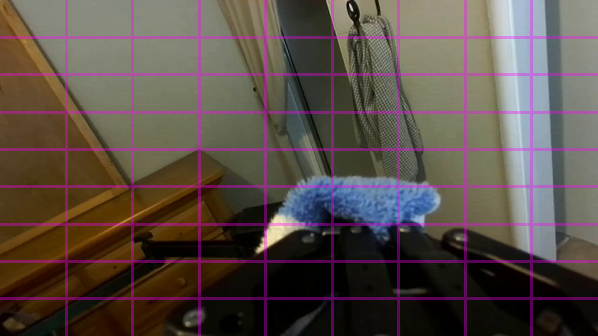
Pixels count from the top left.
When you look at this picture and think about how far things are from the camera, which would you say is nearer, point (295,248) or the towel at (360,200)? Point (295,248)
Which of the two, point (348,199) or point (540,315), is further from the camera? Point (348,199)
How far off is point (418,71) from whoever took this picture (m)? Approx. 1.044 m
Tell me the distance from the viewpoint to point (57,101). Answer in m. Approx. 1.500 m
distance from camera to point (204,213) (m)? Approx. 1.539 m
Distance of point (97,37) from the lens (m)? Approx. 1.555 m
